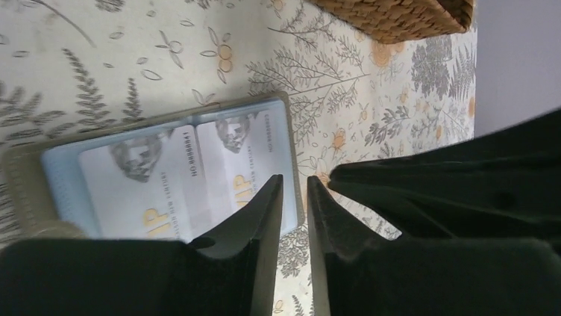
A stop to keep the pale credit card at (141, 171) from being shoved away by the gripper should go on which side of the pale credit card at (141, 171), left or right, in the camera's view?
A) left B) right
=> A)
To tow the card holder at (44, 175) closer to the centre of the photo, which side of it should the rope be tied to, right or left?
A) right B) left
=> A)
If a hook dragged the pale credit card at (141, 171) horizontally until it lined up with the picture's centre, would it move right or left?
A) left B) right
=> B)
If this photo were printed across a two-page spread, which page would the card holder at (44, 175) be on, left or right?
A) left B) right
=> A)
